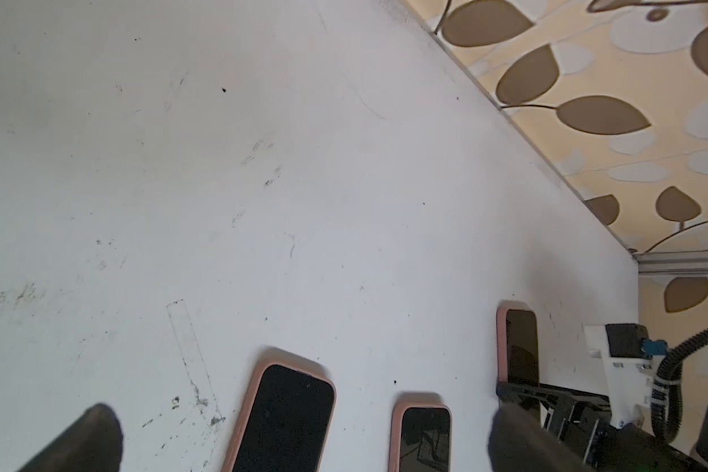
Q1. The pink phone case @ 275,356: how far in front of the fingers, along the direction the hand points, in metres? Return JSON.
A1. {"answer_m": 0.155}

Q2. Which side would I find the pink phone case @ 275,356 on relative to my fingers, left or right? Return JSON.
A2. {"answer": "left"}

